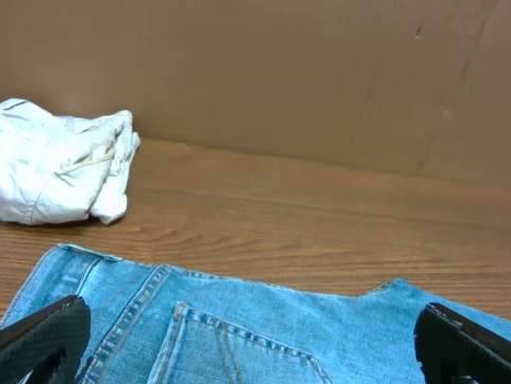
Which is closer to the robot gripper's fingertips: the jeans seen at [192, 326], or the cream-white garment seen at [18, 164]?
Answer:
The jeans
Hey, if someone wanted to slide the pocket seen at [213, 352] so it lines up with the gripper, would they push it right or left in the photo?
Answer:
Right
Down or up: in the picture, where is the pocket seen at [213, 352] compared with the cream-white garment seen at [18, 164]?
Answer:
Down
